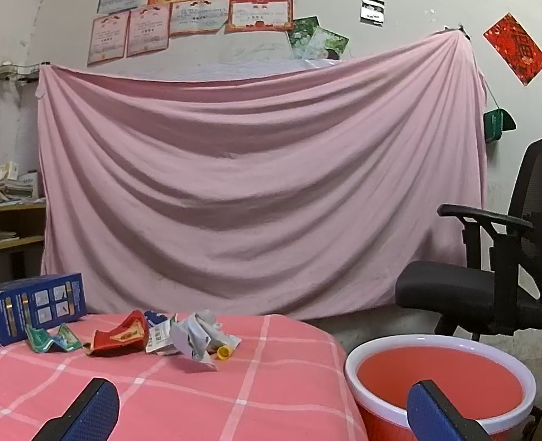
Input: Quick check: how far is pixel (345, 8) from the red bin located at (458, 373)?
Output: 144.5 cm.
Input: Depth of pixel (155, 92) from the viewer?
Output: 125.7 cm.
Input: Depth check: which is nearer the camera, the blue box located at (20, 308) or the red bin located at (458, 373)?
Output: The blue box.
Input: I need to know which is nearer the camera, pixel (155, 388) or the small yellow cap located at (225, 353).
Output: Pixel (155, 388).
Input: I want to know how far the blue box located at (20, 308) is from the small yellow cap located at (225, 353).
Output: 30.0 cm.
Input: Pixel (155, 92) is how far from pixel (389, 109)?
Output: 91.3 cm.
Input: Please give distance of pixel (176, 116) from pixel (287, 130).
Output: 42.5 cm.
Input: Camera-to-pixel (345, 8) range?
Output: 128.7 cm.
